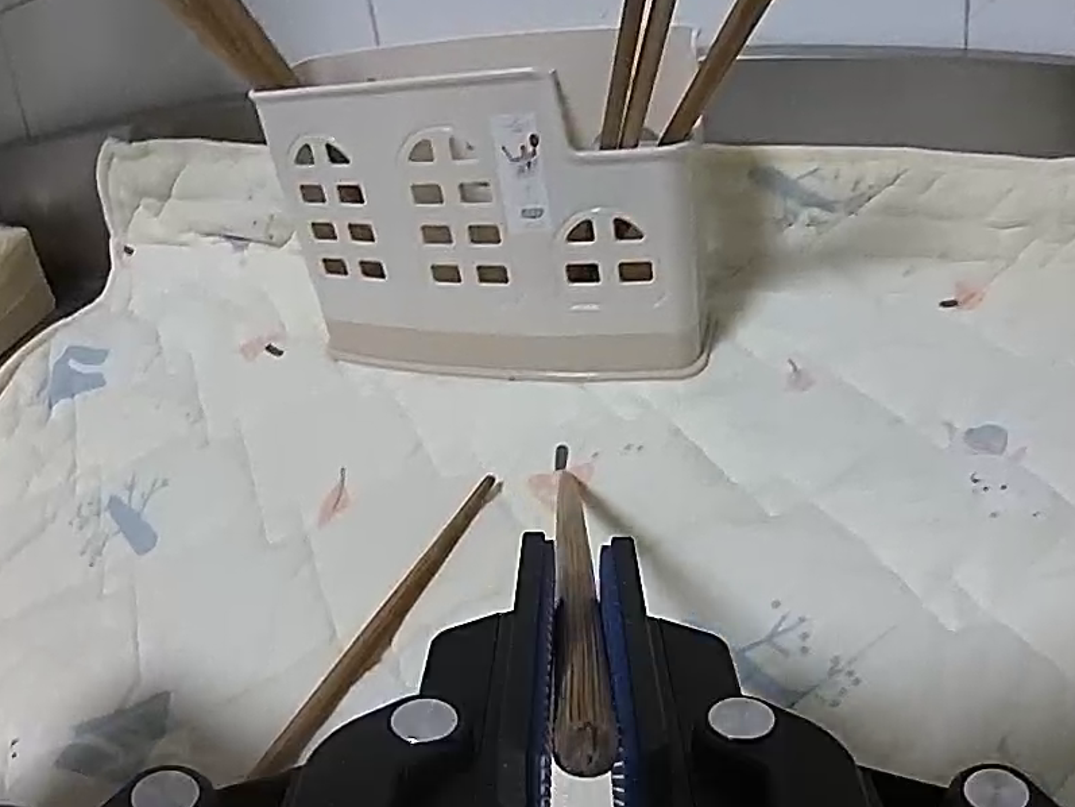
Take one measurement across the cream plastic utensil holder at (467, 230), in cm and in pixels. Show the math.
Real size ≈ 15.6 cm
Opposite edges: (473, 39), (485, 375)
Size in pixels = √((485 - 473)² + (375 - 39)²) = 336 px
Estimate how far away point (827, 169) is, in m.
0.41
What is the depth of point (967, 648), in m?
0.22
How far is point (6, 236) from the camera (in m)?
0.51
